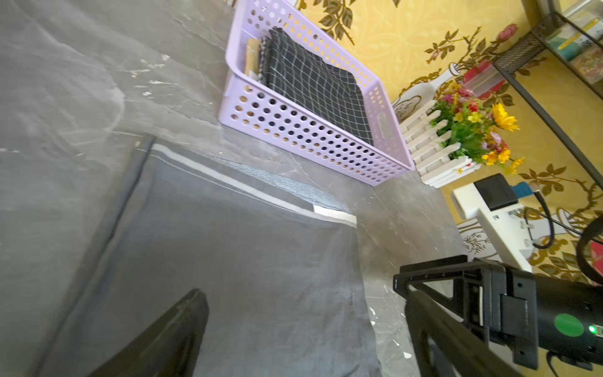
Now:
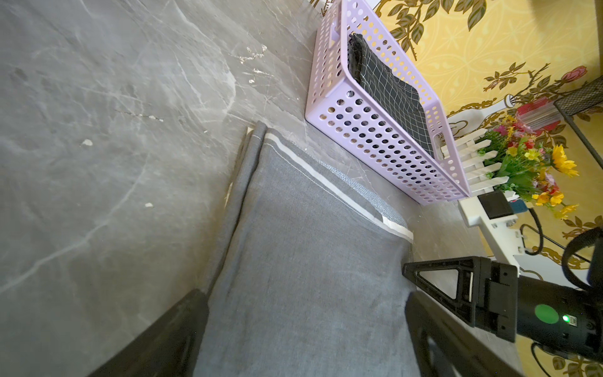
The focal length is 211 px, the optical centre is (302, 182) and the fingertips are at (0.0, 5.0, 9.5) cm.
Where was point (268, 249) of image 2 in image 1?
[153, 264]
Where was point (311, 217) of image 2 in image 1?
[219, 221]
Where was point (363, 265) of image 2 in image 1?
[289, 259]
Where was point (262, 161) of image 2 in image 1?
[144, 174]
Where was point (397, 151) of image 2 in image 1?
[323, 138]
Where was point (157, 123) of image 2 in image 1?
[9, 155]
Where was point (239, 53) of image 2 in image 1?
[130, 67]
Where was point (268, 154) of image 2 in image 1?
[152, 165]
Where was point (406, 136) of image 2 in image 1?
[323, 122]
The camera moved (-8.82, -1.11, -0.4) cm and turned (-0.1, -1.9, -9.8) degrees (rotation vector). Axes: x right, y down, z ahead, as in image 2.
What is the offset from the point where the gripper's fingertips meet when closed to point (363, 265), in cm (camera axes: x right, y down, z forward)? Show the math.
Same point in image 1: (289, 259)
Lens distortion: small
Without the rotation = (289, 259) rotated by (0.1, 1.9, 9.8) degrees = (283, 256)
Parallax in x = 283 - 363 = -80 px
Pixels from centre = 283 - 302 = -19 px
Depth = (focal length · move right - pixels from centre · move ahead) / parallax = (211 · (-8.82) - (-19) · (-0.4)) / (-80) = (-1861.02 - 7.6) / (-80) = -1868.62 / (-80) = 23.4 cm
Right of the camera ≈ 6.7 cm
Down from the camera ≈ 8.6 cm
From the fingertips = (right, down, depth) - fingertips = (6.7, 8.6, 23.4) - (0.0, 5.0, 9.5) = (6.7, 3.6, 13.9) cm
Would closing now pinch that exact spot? no
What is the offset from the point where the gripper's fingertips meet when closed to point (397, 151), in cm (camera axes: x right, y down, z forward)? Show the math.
Same point in image 1: (323, 138)
Lens distortion: small
Without the rotation = (323, 138) rotated by (0.1, 1.9, 9.8) degrees = (337, 142)
Parallax in x = 337 - 397 = -60 px
Pixels from centre = 337 - 302 = 35 px
Depth = (focal length · move right - pixels from centre · move ahead) / parallax = (211 · (-8.82) - 35 · (-0.4)) / (-60) = (-1861.02 - (-14)) / (-60) = -1847.02 / (-60) = 30.8 cm
Right of the camera ≈ 13.8 cm
Down from the camera ≈ -4.3 cm
From the fingertips = (right, down, depth) - fingertips = (13.8, -4.3, 30.8) - (0.0, 5.0, 9.5) = (13.8, -9.3, 21.3) cm
Would closing now pinch that exact spot? no
